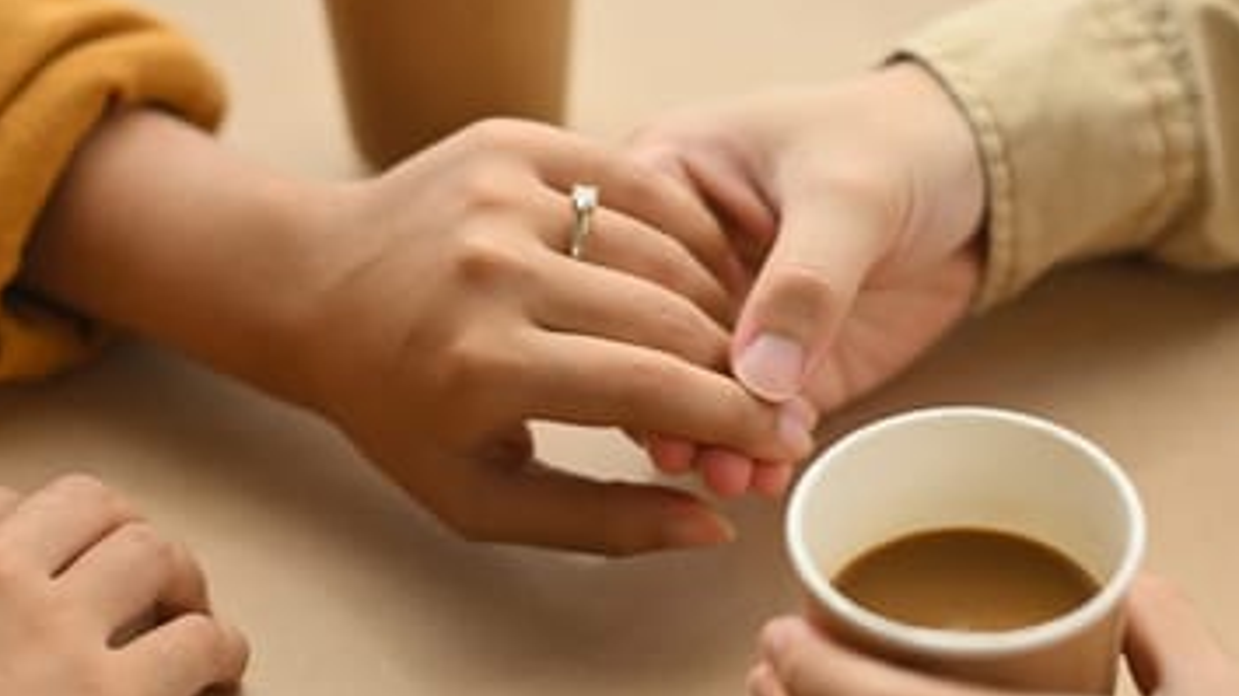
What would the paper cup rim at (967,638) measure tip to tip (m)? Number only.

0.09

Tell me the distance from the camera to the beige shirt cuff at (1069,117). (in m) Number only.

1.24

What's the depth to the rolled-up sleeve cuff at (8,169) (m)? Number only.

1.26

